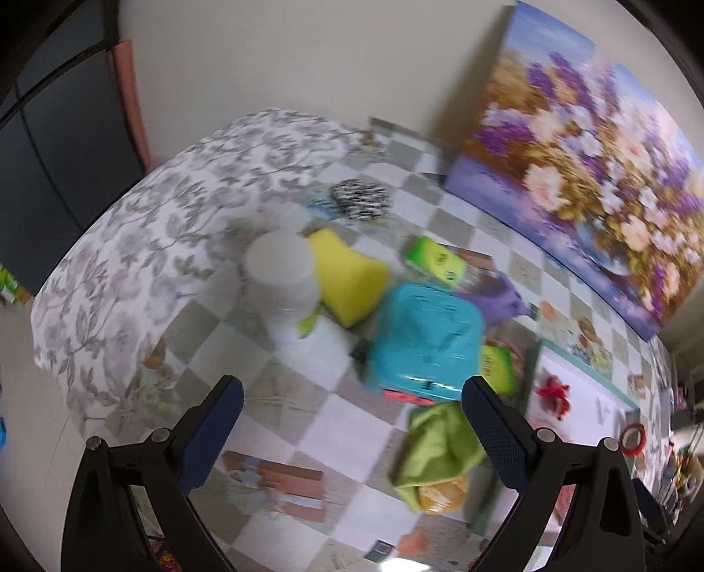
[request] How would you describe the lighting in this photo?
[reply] Bright and fairly even
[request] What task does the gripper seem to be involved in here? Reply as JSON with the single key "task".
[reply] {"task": "picking up or sorting items on a cluttered table"}
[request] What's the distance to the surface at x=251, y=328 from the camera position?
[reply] Approximately 26.0 centimetres.
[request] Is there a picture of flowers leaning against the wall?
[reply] Yes, a colorful flower picture is propped against the wall.
